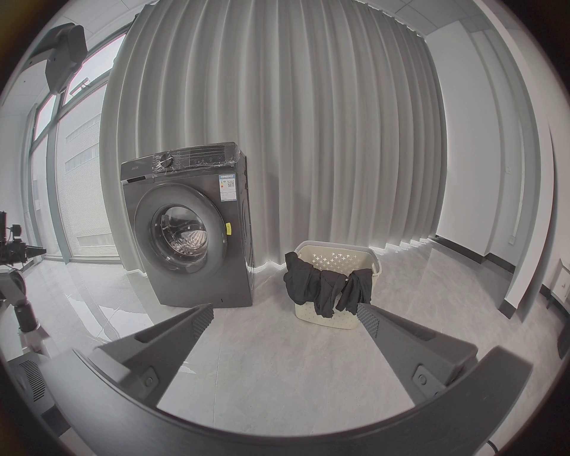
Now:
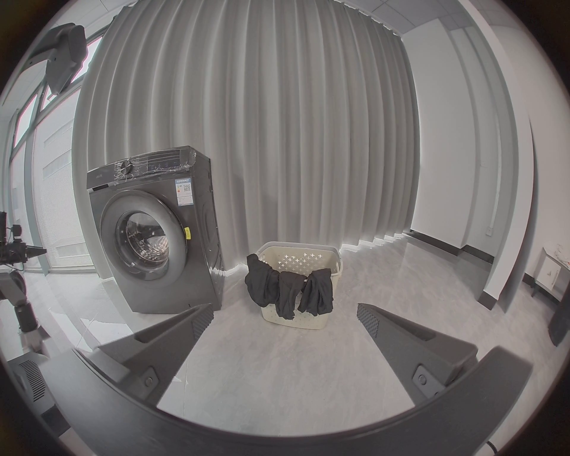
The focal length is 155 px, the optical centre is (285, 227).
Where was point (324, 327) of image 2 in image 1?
[356, 327]
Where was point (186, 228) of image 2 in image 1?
[227, 223]
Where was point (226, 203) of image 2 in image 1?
[260, 201]
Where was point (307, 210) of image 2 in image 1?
[338, 211]
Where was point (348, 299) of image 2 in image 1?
[377, 301]
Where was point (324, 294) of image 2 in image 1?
[366, 293]
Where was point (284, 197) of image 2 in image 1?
[317, 197]
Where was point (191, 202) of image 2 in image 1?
[234, 198]
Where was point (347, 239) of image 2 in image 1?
[374, 242]
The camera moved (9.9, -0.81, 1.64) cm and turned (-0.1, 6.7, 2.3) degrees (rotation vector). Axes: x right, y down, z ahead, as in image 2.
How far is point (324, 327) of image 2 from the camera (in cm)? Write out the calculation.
In image 1: (356, 327)
Lens distortion: too large to triangulate
Estimated depth ≈ 66.8 cm
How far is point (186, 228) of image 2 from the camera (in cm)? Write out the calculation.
In image 1: (227, 223)
Lens distortion: too large to triangulate
Estimated depth ≈ 58.9 cm
